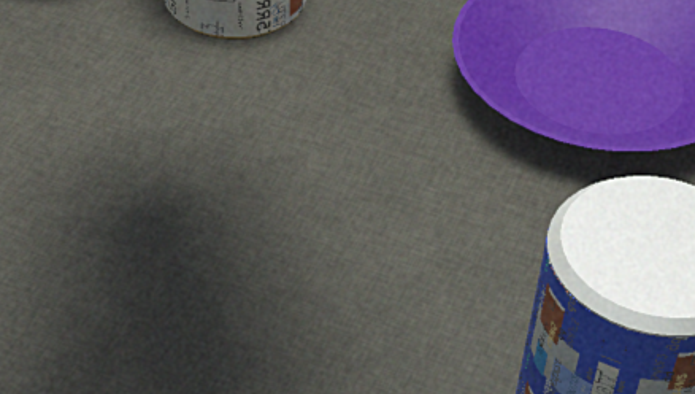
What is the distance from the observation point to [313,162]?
2.249 feet

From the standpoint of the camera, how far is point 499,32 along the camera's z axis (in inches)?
29.25

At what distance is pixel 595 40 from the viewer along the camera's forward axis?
754 mm

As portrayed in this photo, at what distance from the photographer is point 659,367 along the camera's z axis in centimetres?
48.8

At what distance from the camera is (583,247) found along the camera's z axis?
498 millimetres
